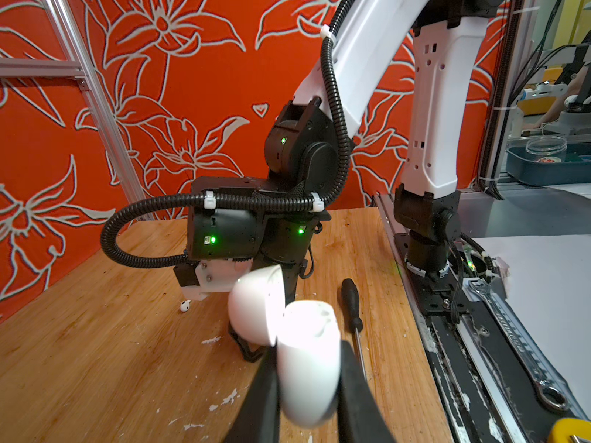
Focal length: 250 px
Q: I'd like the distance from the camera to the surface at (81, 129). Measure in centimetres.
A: 65.5 cm.
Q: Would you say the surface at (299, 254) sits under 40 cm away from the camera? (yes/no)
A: Yes.
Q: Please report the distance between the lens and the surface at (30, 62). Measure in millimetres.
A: 535 mm.
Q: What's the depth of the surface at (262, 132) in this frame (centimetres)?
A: 67.6 cm.
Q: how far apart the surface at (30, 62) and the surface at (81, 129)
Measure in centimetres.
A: 14.9 cm.
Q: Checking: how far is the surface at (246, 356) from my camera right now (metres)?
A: 0.338 m.
